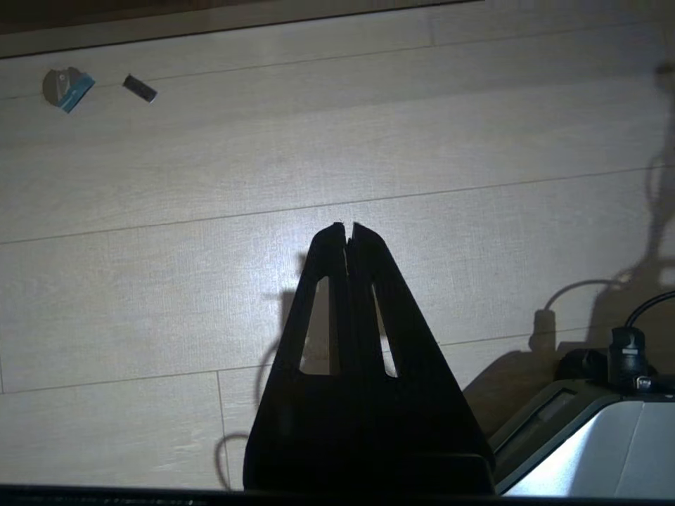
What's the distance to the pale wood-plank floor at (150, 280) from the camera position?
Options: 1032 mm | 1782 mm | 3075 mm | 598 mm
=> 598 mm
please estimate depth for the surface at (118, 56)
Options: 1137 mm | 617 mm
=> 617 mm
How far away does the surface at (111, 384) sit from the point where this was shot?
Options: 587 mm | 1179 mm
=> 587 mm
Does the surface at (195, 117) sit beyond the 1000 mm mark from the camera?
Options: No | Yes
=> No
